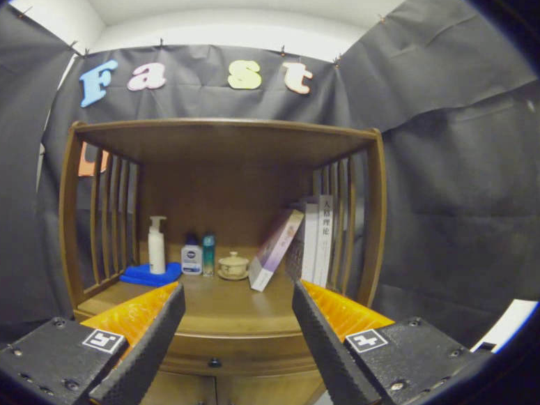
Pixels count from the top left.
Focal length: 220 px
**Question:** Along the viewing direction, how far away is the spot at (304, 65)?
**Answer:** roughly 1193 mm

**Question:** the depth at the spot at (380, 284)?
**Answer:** roughly 890 mm

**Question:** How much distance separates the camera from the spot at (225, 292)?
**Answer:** roughly 494 mm

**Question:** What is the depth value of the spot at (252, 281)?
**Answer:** roughly 523 mm

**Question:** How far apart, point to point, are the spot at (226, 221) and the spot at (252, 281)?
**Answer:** roughly 222 mm

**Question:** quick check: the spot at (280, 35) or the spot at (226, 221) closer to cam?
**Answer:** the spot at (226, 221)

